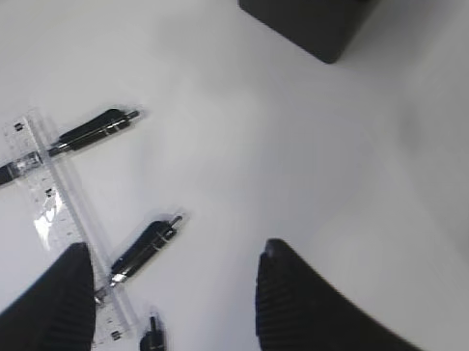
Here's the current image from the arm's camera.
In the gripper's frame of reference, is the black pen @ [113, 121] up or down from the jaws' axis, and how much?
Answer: Down by 3.6 centimeters
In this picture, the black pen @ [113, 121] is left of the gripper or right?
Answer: Left
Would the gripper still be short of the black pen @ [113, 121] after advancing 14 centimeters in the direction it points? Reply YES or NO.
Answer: YES
